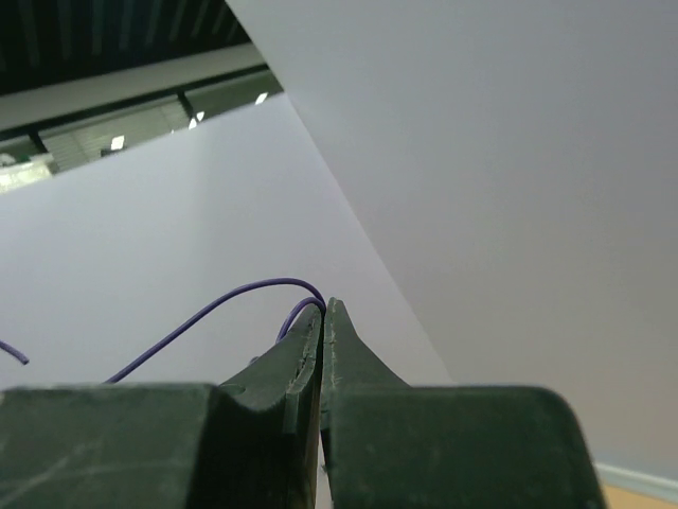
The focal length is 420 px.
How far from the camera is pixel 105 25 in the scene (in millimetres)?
1907

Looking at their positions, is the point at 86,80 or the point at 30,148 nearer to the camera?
the point at 30,148

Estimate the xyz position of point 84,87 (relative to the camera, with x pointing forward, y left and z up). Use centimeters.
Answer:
(215.3, 133.6, 88.4)

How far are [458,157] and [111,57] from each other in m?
2.189

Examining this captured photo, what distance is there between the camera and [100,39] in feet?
6.463

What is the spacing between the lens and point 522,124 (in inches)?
21.49

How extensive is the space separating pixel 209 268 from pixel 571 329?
0.609m

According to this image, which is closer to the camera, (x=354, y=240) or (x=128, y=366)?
(x=128, y=366)

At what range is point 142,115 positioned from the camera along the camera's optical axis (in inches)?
90.58

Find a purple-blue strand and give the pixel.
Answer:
(195, 317)

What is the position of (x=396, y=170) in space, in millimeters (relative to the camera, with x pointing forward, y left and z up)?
(757, -100, 157)

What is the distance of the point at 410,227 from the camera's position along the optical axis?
2.652 ft

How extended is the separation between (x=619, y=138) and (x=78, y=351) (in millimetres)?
765

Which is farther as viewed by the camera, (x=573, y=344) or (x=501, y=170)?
(x=573, y=344)

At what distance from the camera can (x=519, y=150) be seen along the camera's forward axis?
22.39 inches

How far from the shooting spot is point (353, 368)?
86 mm

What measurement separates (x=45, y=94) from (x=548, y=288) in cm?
242.6

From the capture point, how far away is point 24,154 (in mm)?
1965
